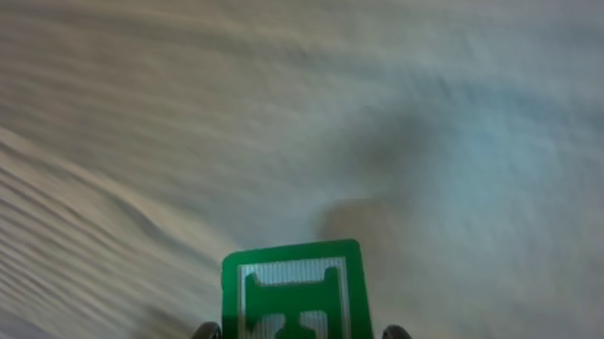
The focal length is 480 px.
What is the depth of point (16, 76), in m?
0.207
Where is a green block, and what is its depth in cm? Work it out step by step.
Position in the image: (294, 310)
Opposite edges: (222, 327), (368, 315)
Size in the image = √((368 - 222)² + (327 - 315)²) = 146 px
Actual size ≈ 2.9 cm
Depth = focal length · actual size / size in the image = 480 · 2.9 / 146 = 9.5 cm
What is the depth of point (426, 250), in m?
0.175
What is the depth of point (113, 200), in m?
0.198
